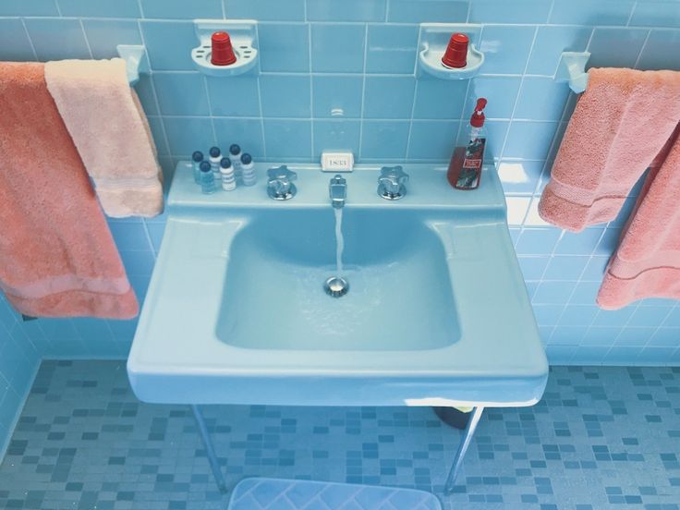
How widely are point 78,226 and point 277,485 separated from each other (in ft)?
3.19

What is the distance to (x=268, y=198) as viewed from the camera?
4.13 ft

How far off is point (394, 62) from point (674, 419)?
5.27ft

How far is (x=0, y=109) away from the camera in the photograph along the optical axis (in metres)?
1.08

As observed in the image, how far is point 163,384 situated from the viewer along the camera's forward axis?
0.99 m

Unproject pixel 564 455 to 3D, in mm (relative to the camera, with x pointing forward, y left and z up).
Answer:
(1805, -728, -650)

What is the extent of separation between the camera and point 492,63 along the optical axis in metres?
1.13

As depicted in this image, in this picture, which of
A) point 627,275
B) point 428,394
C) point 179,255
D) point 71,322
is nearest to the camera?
point 428,394

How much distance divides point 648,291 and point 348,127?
97cm

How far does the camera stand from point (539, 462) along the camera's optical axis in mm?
1791

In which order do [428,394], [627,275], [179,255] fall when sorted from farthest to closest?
[627,275]
[179,255]
[428,394]

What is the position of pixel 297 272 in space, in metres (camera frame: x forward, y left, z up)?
(1.36, 0.10, -0.04)

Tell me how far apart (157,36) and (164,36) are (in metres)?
0.01

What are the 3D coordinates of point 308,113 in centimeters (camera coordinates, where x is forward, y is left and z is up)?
(121, 7, 31)

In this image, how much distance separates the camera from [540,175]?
4.41 feet

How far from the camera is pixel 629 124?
111 cm

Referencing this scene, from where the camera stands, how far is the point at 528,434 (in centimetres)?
185

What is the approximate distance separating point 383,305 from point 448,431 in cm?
76

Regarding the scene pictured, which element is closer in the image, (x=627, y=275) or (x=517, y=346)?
(x=517, y=346)

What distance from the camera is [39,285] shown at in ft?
4.71

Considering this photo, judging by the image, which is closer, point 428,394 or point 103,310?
point 428,394

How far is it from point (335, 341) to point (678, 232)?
88cm

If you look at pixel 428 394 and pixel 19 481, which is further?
pixel 19 481
